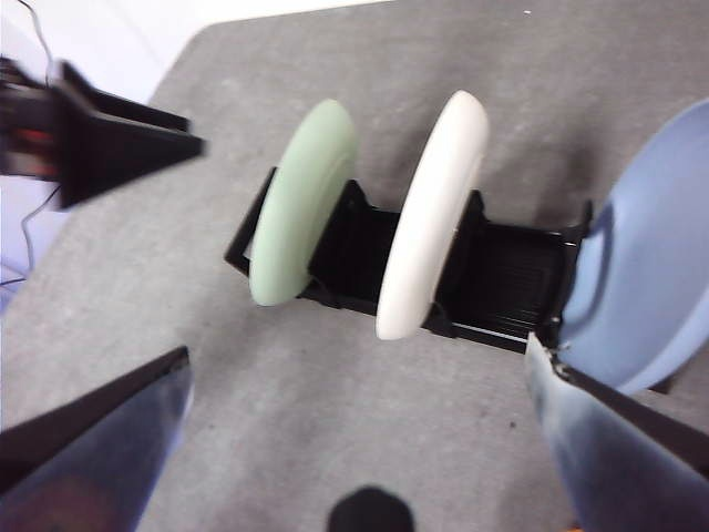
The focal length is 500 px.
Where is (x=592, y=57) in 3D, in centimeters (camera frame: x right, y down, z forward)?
(24.0, -21.8, 52.7)

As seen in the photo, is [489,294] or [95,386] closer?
[489,294]

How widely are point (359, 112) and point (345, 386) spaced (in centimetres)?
35.9

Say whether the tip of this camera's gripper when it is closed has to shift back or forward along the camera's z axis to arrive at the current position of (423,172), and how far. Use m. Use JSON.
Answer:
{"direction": "forward", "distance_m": 0.164}

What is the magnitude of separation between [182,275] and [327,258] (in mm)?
247

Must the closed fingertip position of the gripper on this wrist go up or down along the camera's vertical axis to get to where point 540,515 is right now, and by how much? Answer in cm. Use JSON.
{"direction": "down", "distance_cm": 15.4}

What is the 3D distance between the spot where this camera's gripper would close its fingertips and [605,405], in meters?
0.059

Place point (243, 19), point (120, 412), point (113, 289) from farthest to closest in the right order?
point (243, 19) > point (113, 289) > point (120, 412)

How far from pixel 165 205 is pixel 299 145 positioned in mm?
425

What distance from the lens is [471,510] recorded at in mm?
377

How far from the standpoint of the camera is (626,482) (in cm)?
9.3

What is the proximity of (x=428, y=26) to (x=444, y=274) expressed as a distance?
16.71 inches

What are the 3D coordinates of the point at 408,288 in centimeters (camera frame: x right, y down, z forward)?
(2.9, 1.6, 32.0)

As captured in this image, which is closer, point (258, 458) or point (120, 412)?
point (120, 412)

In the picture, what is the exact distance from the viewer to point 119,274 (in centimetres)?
69.5

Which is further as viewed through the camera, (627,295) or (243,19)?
(243,19)

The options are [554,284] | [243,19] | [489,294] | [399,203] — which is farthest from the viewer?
[243,19]

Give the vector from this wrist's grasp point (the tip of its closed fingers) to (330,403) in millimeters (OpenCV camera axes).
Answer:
(-30, 104, 332)

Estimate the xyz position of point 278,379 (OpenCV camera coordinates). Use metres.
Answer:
(-0.085, 0.116, 0.503)

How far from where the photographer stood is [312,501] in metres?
0.428

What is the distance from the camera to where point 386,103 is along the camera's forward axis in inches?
24.91

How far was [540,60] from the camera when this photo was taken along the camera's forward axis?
0.557 m

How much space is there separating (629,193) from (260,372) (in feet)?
1.235

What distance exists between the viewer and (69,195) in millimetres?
264

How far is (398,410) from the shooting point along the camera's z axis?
436 mm

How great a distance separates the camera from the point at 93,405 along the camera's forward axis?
0.094m

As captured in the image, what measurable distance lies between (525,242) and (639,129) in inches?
6.00
